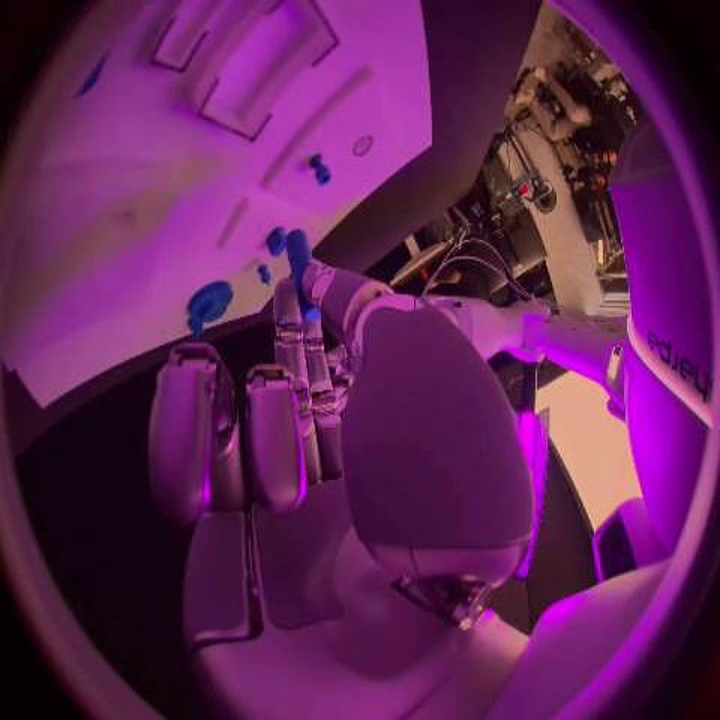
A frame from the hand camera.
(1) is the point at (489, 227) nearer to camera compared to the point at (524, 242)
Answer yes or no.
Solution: yes
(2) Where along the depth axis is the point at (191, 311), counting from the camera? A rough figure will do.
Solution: 0.20 meters
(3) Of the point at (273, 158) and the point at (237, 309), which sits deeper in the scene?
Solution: the point at (237, 309)
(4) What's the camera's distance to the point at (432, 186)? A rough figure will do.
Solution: 0.34 meters
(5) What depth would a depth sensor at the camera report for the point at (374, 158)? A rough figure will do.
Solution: 0.18 meters
